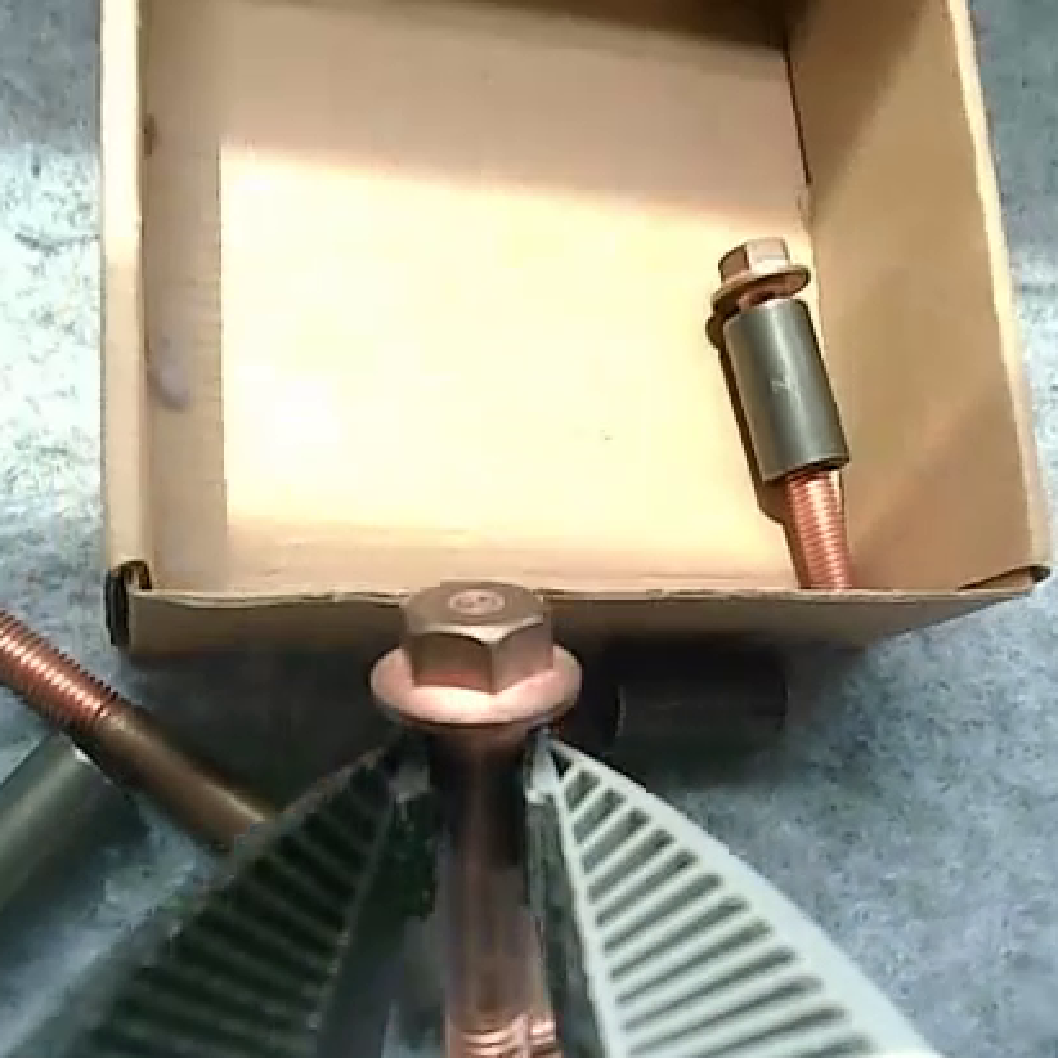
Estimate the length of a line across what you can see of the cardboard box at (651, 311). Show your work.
Actual size: about 15.0 cm
Opposite edges: (104, 311), (1010, 311)
Size in pixels = 1010 - 104 = 906 px
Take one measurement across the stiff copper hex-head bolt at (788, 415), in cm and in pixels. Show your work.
Actual size: about 1.8 cm
Opposite edges: (748, 425), (836, 405)
Size in pixels = sqrt((836 - 748)^2 + (425 - 405)^2) = 90 px
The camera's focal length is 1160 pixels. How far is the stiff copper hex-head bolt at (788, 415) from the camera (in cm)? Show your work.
Depth = focal length * actual size / size in pixels = 1160 * 1.8 / 90 = 23.2 cm
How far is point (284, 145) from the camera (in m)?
0.229
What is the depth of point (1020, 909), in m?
0.238
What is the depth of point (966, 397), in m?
0.210
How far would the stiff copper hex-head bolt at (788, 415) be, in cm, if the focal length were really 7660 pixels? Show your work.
Depth = focal length * actual size / size in pixels = 7660 * 1.8 / 90 = 153.2 cm
